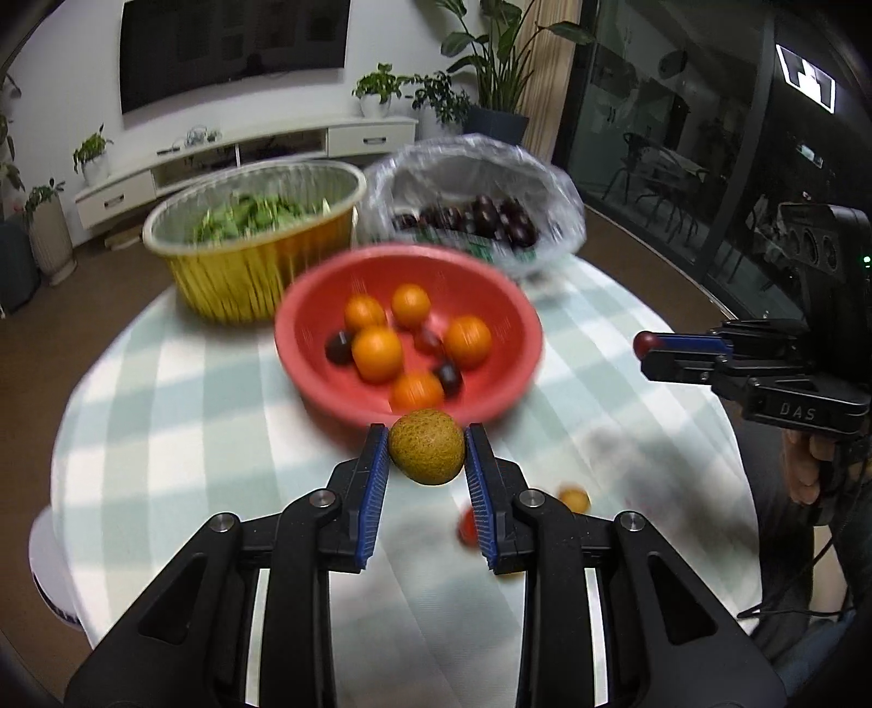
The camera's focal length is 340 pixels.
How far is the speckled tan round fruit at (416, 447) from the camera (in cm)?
11.6
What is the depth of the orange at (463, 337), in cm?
27.8
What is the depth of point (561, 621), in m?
0.041
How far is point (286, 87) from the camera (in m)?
1.369
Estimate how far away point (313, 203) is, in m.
0.387
